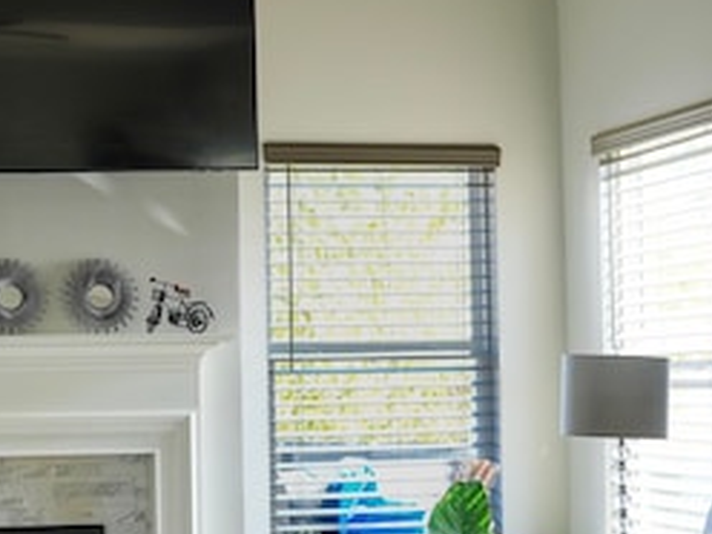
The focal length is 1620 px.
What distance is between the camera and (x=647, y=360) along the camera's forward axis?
4915 millimetres

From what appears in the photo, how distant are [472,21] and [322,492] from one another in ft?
6.09

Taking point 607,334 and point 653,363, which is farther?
point 607,334

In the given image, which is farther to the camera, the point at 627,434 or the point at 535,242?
the point at 535,242

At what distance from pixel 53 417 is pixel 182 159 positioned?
0.91 meters

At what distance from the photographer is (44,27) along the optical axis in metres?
4.93

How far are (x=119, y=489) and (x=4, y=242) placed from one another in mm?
883

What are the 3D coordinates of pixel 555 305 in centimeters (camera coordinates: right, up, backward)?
(75, -15, -623)

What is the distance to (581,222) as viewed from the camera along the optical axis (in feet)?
20.1

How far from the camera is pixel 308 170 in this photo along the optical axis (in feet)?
19.7

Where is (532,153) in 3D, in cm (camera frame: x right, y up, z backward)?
(66, 43, -625)

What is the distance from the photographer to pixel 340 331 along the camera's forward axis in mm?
5993

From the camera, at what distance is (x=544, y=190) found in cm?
625

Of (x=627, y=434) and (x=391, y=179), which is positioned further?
(x=391, y=179)

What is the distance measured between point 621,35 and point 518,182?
0.71 meters

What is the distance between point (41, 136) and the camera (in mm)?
4922

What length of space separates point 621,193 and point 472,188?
588 mm

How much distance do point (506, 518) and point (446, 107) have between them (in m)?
1.55

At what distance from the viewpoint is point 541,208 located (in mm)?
6247

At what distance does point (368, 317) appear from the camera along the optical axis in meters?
6.03

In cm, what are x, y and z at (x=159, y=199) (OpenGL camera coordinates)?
(-63, 22, -521)
